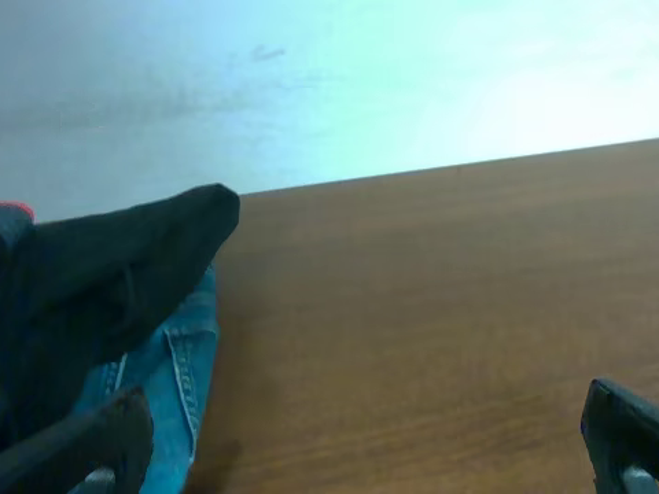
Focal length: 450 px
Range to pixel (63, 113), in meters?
0.557 m.
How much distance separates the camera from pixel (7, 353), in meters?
0.214 m.
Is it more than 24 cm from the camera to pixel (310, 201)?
Yes.
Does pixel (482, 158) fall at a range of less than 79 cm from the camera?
Yes.
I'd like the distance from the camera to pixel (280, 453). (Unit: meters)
0.274 m.
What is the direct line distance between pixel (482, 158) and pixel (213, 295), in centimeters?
41.1 cm.
